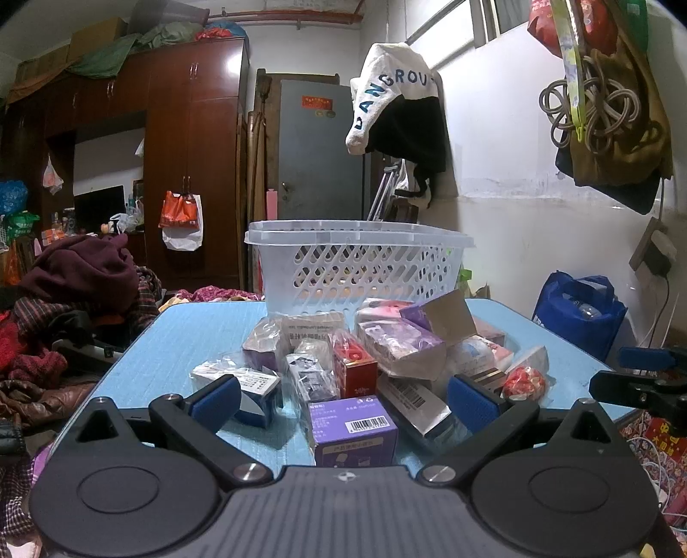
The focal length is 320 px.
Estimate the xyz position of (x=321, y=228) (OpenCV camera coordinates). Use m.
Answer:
(-0.035, -0.122, 0.509)

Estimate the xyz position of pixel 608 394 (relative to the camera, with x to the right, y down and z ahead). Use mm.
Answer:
(159, 54, 136)

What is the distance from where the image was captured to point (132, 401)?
9.20 inches

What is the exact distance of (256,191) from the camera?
261.2 centimetres

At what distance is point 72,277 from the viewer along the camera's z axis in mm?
703

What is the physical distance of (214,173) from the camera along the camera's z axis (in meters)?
2.19

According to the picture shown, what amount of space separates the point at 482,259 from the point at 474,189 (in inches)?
11.65

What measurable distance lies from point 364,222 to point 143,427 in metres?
0.49

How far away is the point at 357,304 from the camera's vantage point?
38.0 cm

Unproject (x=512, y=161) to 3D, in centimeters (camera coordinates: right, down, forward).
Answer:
(60.1, -50.4, 93.4)

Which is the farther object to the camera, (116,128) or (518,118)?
(116,128)

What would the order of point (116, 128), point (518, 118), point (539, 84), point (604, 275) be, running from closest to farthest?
point (604, 275) < point (539, 84) < point (518, 118) < point (116, 128)

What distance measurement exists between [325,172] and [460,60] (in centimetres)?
175.4

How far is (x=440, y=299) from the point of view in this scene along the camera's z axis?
24.0cm

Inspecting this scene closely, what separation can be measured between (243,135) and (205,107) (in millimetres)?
434

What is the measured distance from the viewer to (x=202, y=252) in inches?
92.34

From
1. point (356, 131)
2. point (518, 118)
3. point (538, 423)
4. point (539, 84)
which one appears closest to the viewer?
point (538, 423)

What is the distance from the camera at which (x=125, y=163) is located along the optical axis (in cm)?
231.6

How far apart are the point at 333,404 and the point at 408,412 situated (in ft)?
0.17

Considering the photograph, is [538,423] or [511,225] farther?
[511,225]

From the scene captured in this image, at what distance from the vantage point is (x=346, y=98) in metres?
2.50

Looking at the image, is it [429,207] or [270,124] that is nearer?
[429,207]

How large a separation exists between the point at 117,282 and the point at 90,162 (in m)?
2.70
